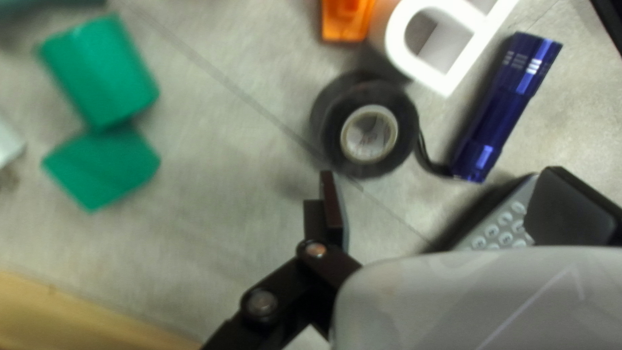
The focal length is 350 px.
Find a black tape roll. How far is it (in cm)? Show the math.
Location: (405, 136)
Endpoints: (328, 158), (417, 113)
Size in pixels = sqrt((417 - 328)^2 + (158 - 113)^2) = 100 px
Real size: about 5.4 cm
Distance = focal length * real size / size in pixels = 350 * 5.4 / 100 = 18.9 cm
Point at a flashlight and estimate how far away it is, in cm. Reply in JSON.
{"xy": [505, 107], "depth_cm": 20.3}
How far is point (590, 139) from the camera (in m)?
0.25
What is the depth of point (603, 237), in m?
0.12
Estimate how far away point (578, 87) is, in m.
0.23
